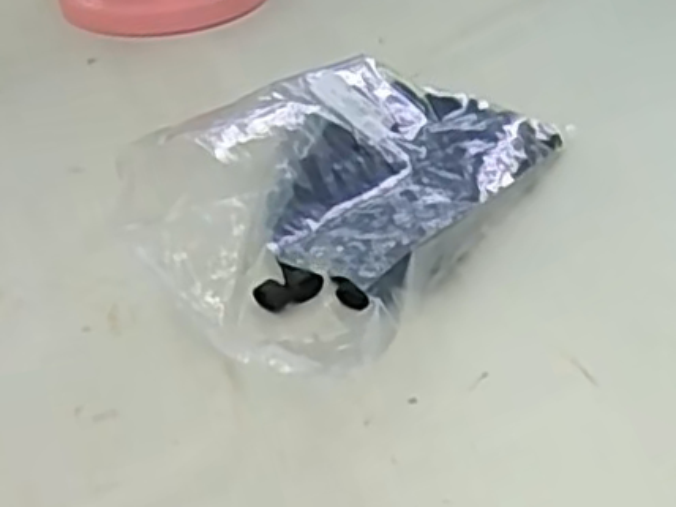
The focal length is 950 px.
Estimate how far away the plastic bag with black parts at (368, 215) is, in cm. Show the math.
Edges: (124, 157), (553, 157)
Actual size ≈ 23.8 cm
Size in pixels = 553 − 124 = 429 px
Distance from the camera = focal length × actual size ÷ size in pixels = 950 × 23.8 ÷ 429 = 52.7 cm
